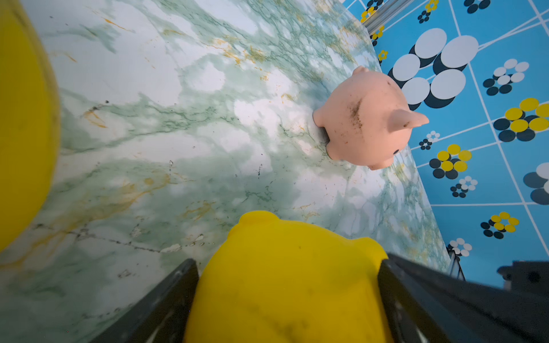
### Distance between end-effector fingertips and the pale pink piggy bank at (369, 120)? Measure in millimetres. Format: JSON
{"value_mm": 181}

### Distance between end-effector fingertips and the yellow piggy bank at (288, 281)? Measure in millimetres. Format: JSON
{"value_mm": 21}

